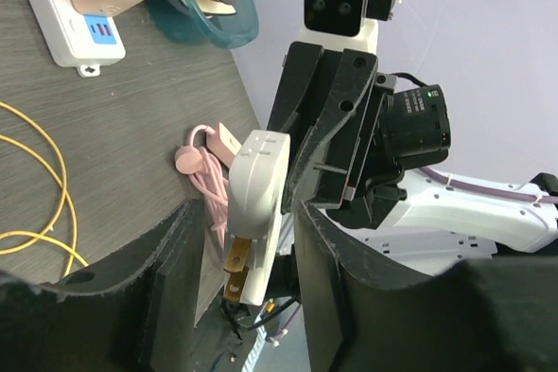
Straight-line range from the fingertips to the white power strip at (83, 43): thirty-one centimetres.
